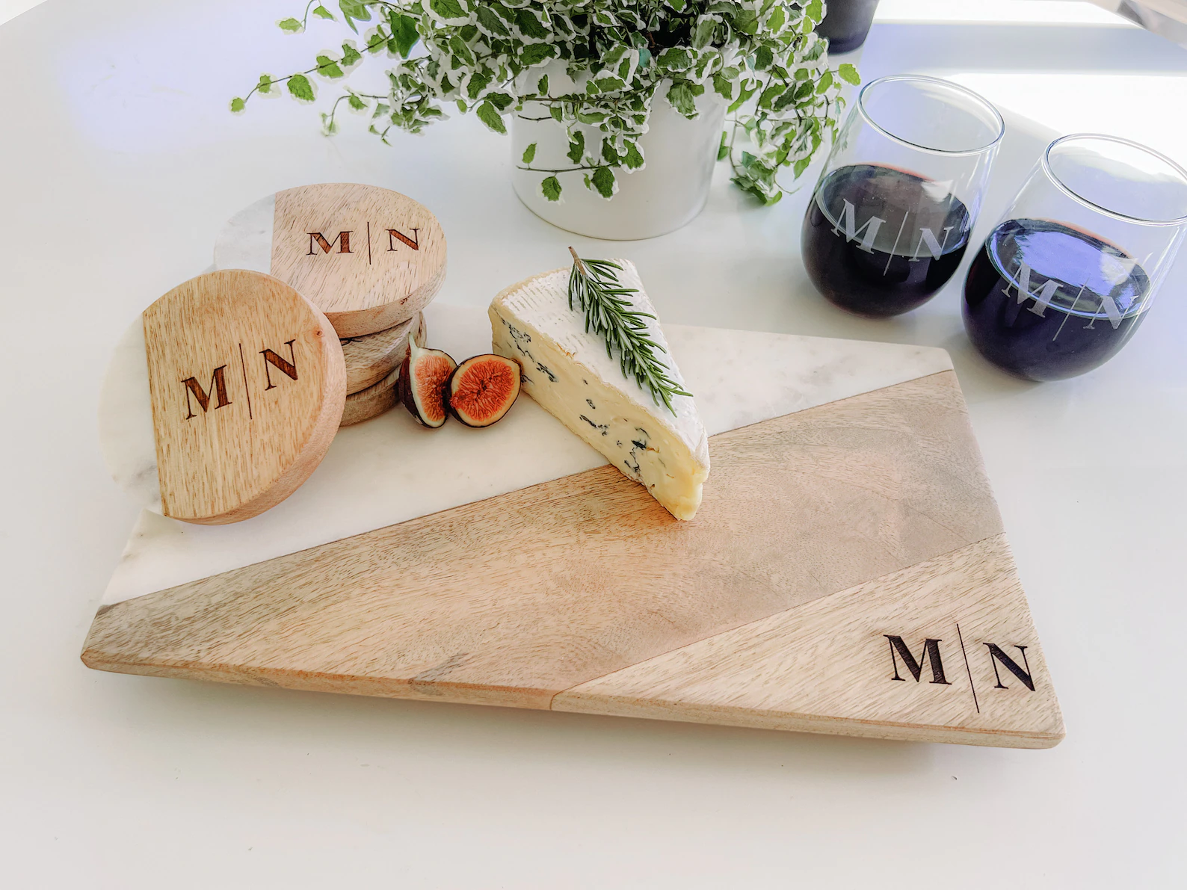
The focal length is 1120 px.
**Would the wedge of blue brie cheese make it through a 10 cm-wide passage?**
yes

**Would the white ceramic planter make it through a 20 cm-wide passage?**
yes

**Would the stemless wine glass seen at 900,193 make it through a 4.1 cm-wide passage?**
no

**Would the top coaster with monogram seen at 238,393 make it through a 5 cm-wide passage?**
no

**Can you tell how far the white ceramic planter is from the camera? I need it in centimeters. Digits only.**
55.8

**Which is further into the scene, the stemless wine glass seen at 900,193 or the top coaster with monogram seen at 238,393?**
stemless wine glass

